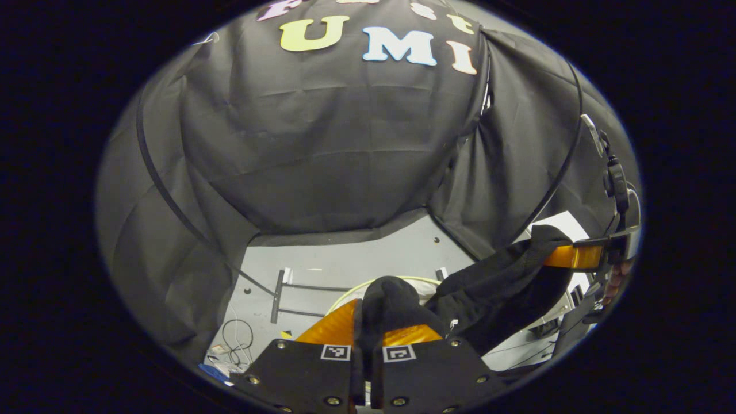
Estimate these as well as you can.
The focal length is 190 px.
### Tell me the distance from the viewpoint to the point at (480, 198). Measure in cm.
106.8 cm

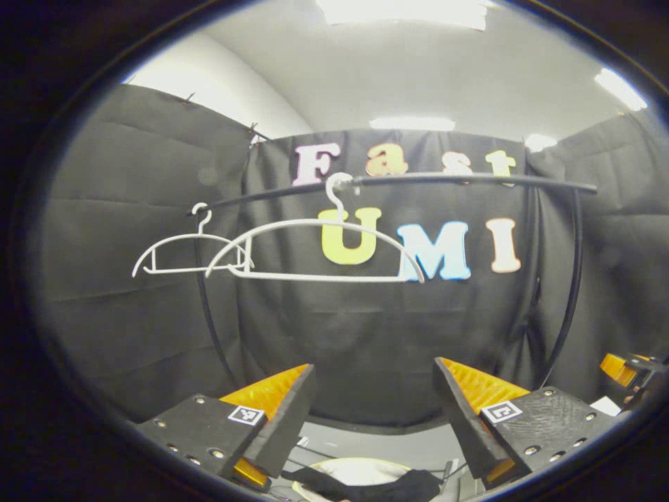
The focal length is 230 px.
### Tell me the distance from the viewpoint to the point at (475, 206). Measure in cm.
95.1 cm

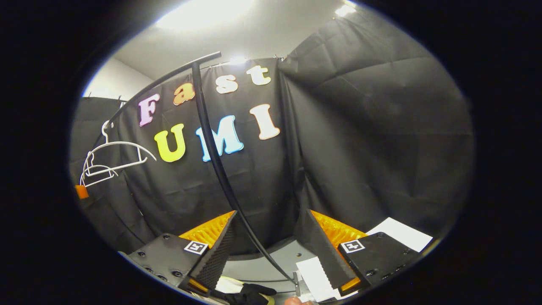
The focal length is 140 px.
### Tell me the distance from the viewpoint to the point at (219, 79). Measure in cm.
98.2 cm

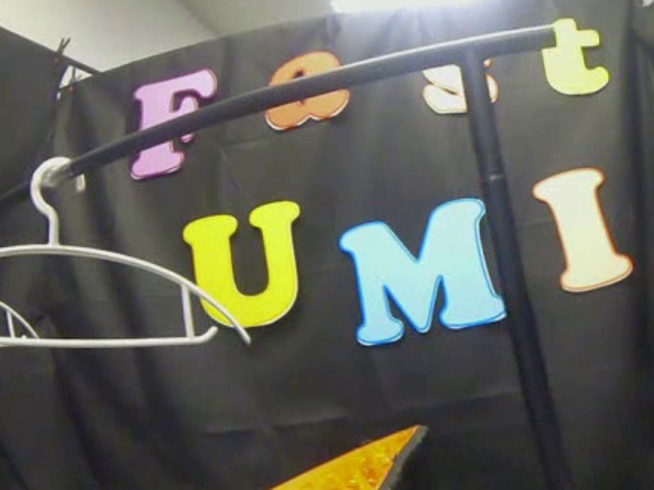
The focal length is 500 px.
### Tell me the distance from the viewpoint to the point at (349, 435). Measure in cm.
100.4 cm

